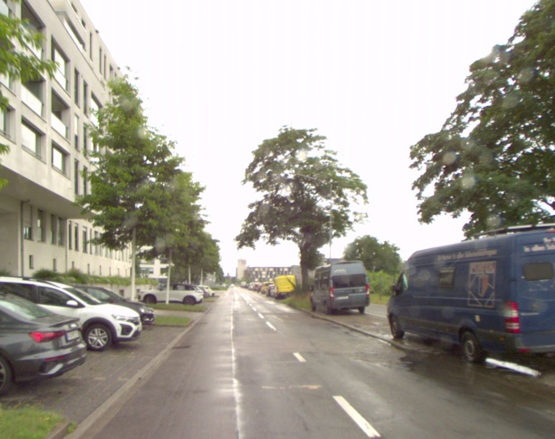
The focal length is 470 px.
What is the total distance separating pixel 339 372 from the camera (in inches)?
354

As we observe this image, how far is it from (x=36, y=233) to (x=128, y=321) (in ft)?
74.8

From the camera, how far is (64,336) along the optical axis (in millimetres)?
6334

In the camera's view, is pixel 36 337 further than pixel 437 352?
No

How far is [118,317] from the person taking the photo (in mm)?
10481

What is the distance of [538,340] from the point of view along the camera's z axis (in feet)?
27.8

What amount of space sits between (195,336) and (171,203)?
20.6ft

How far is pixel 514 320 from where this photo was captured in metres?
8.55

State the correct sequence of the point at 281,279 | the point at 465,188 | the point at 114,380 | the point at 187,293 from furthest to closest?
the point at 281,279 > the point at 187,293 > the point at 465,188 > the point at 114,380

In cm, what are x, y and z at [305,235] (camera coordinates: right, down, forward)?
(193, 138, 3679)

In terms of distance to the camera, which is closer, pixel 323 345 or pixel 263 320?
pixel 323 345

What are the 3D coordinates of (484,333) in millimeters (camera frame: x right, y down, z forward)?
(3947, 2242, 9344)

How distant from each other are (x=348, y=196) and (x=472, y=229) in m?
14.9

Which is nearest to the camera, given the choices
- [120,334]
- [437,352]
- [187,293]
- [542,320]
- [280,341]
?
[542,320]

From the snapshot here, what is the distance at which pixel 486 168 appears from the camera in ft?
75.2

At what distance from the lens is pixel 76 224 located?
3813 centimetres

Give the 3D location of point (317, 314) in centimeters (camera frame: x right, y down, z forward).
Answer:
(216, 560, 2716)

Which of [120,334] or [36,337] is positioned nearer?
[36,337]

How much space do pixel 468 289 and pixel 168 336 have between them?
9.15 meters

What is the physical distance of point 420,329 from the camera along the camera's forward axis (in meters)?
12.3

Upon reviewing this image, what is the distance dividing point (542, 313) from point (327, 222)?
25.8 metres

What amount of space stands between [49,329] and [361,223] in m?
29.1

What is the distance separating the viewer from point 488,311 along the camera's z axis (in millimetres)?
9204
